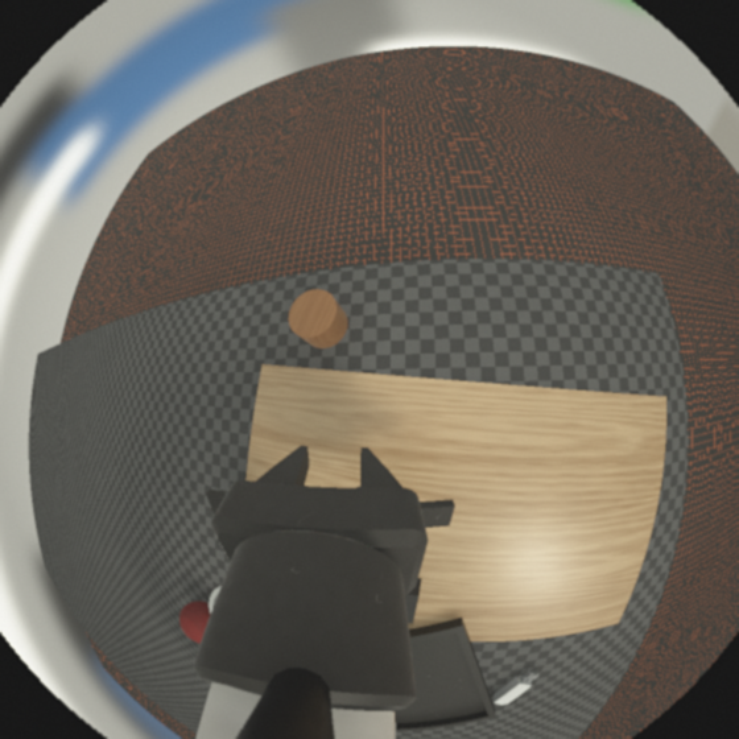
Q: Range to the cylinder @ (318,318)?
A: 22.3 centimetres
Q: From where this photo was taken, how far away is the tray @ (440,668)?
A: 15.2 centimetres
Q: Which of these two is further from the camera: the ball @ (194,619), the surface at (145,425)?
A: the surface at (145,425)
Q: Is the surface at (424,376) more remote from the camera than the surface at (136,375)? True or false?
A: false
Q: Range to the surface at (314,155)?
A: 141.5 centimetres
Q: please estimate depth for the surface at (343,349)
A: 24.6 centimetres
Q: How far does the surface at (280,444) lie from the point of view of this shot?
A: 23.9 centimetres
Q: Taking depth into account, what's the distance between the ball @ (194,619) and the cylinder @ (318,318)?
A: 34.5 centimetres
